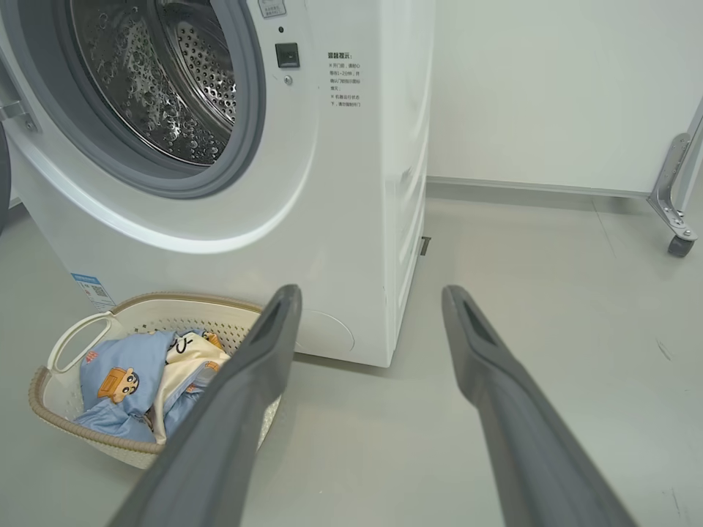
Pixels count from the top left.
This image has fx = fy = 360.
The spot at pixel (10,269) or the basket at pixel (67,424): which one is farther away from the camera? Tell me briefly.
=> The spot at pixel (10,269) is the farther one.
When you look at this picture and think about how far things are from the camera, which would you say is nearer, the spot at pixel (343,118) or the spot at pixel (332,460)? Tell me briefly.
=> Should be the spot at pixel (343,118).
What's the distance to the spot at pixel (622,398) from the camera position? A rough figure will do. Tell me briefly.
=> It's 534mm away.
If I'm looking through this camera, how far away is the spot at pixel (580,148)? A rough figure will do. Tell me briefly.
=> 886mm.
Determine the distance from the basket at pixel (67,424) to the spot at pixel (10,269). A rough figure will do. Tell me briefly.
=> The distance is about 817mm.
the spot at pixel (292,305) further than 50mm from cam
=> Yes.
